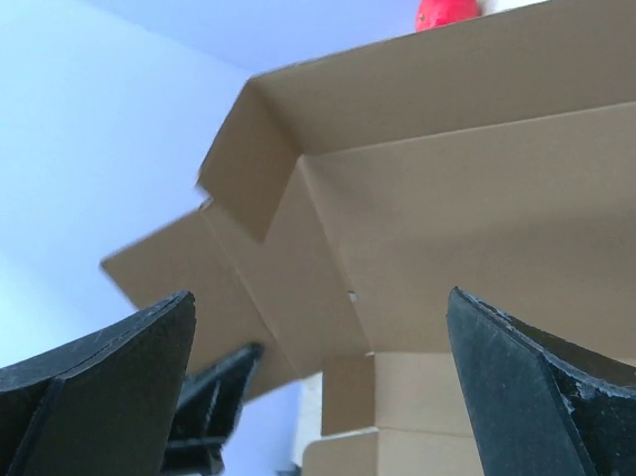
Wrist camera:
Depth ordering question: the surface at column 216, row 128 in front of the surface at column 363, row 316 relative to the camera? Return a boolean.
False
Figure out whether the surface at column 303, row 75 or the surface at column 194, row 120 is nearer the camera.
surface at column 303, row 75
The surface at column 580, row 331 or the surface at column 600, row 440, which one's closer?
surface at column 600, row 440
